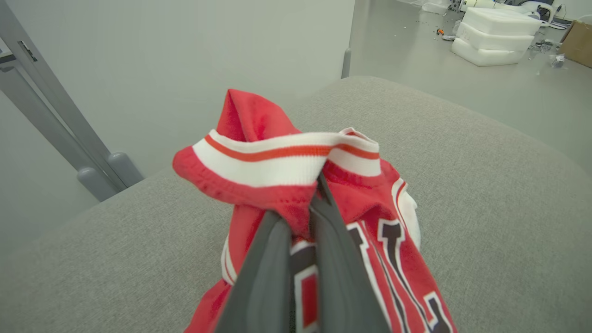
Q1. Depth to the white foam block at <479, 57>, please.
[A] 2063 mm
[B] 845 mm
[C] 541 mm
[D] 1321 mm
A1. [A]

